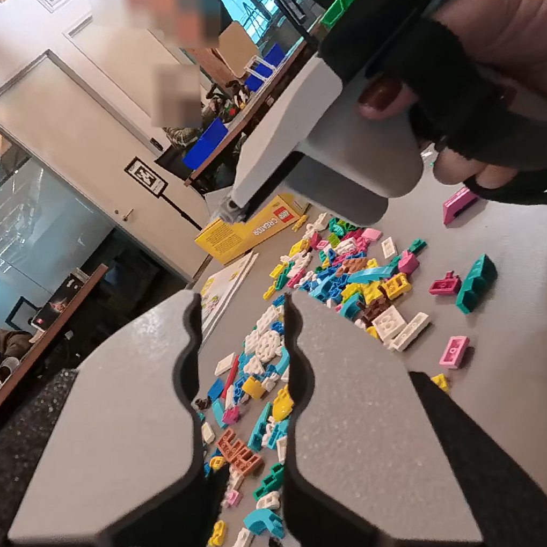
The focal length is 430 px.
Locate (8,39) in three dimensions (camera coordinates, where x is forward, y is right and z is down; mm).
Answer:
(4043, -2408, -2073)

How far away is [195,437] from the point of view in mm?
74

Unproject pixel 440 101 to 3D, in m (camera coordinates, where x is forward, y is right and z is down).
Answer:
(0.167, 0.058, -0.059)

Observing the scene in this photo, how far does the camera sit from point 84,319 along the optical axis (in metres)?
1.677

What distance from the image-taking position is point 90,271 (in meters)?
4.017

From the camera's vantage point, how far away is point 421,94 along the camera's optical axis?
0.165 metres

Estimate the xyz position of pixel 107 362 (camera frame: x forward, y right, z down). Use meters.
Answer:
(0.092, -0.037, 0.020)

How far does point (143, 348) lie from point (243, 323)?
347 millimetres

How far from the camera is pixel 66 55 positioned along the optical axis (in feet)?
14.241

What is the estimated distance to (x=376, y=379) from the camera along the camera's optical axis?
9.2 centimetres

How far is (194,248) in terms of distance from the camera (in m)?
4.621

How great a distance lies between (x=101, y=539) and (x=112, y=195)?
457.1 centimetres

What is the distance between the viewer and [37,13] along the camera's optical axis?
427.5 cm

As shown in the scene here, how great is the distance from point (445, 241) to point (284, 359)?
12.9cm

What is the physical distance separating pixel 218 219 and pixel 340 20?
1.505 feet

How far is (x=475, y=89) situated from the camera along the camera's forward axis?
16.7 cm
